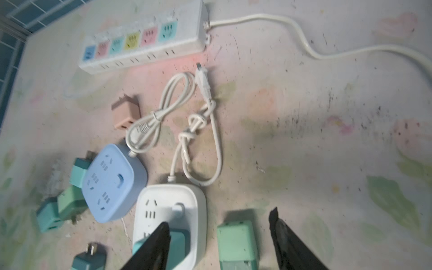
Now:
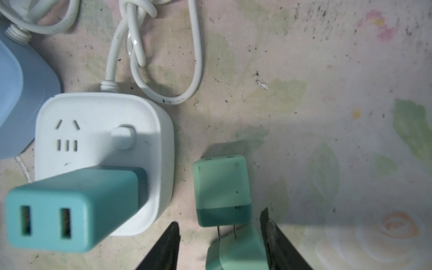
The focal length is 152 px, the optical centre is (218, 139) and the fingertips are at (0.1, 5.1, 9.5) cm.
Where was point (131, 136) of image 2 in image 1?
[182, 210]
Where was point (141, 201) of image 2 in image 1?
[186, 252]
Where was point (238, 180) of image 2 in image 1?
[245, 241]
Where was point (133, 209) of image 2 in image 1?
[182, 257]
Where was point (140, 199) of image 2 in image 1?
[186, 251]
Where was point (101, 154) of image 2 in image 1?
[166, 221]
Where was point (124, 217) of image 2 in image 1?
[177, 262]
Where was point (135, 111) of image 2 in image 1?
[184, 194]
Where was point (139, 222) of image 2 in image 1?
[185, 267]
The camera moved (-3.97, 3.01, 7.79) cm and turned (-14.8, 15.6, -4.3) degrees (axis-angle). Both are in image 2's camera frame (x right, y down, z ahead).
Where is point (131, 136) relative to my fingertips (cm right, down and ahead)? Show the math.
In image 1: (182, 210)
Lens distortion: small, but non-square pixels can throw off triangulation
Depth by eye: about 10.9 cm
Right of the camera = (x - centre x) * depth / focal length = (131 - 218) * 10.9 / 152 = -6.2 cm
Down from the camera = (y - centre y) * depth / focal length = (136 - 139) * 10.9 / 152 = -0.2 cm
From the fingertips = (right, down, depth) - fingertips = (-6.2, -0.2, 10.9) - (0.1, 5.1, 9.5) = (-6.3, -5.3, 1.4) cm
Between the fingers? no
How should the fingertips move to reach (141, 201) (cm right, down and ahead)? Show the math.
In image 1: (186, 252)
Lens distortion: small
With the camera's turn undone = (186, 252) rotated by (14.8, -15.6, 4.3) degrees = (140, 204)
Parallax in y = 204 - 201 = 3 px, too small to triangulate
Depth by eye: about 10.5 cm
Right of the camera: about -5.3 cm
Down from the camera: about 4.0 cm
From the fingertips = (right, down, depth) - fingertips = (-5.3, 4.0, 10.5) - (0.1, 5.1, 9.5) = (-5.4, -1.1, 1.0) cm
Between the fingers? no
